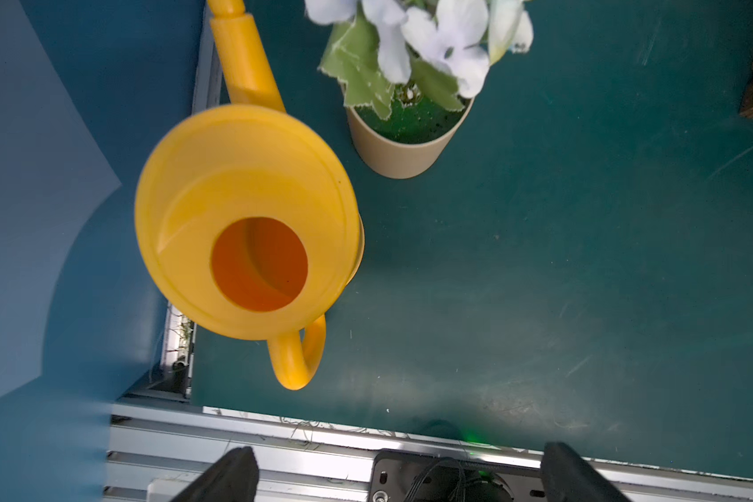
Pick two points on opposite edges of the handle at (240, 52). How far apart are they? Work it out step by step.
Physical size ~ 1.8 cm
Endpoints: (220, 60), (262, 45)
Size in pixels = sqrt((262 - 220)**2 + (60 - 45)**2) = 45 px
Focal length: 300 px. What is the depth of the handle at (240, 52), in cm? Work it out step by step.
Distance = focal length * physical size / size in pixels = 300 * 1.8 / 45 = 12.0 cm
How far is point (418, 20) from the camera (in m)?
0.116
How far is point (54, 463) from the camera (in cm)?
18.9
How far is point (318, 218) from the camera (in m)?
0.125
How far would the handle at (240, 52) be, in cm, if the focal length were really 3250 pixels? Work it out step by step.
Distance = focal length * physical size / size in pixels = 3250 * 1.8 / 45 = 130.0 cm
